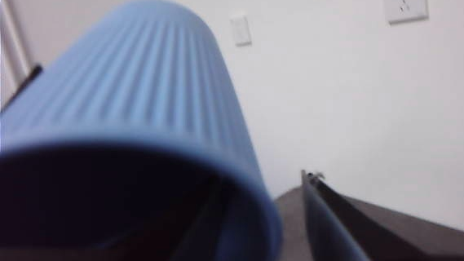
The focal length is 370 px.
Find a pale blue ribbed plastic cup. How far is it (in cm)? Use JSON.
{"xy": [131, 121], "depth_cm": 7.7}
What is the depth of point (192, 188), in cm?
14.8
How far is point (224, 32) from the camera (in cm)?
112.2
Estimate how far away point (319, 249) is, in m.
0.110
